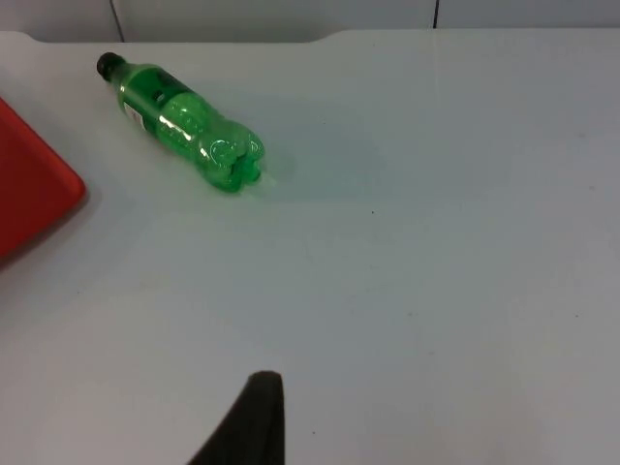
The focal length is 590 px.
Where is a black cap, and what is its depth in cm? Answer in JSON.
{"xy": [108, 60], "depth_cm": 63.5}
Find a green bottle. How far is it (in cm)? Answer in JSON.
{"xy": [225, 150], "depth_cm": 52.2}
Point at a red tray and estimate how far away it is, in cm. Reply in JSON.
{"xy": [40, 186], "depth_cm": 56.9}
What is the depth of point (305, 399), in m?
0.419
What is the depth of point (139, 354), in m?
0.449
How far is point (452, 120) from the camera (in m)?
0.610
